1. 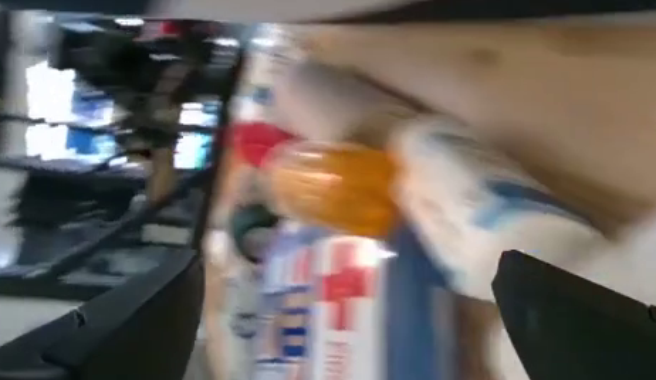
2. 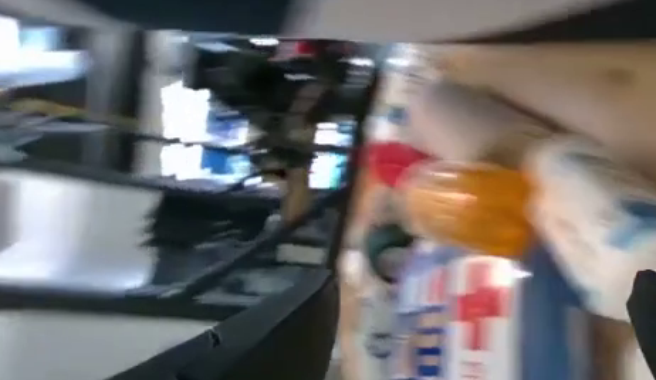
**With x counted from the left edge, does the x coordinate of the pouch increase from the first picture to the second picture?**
Yes

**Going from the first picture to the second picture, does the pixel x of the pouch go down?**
No

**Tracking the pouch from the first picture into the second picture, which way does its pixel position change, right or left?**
Right

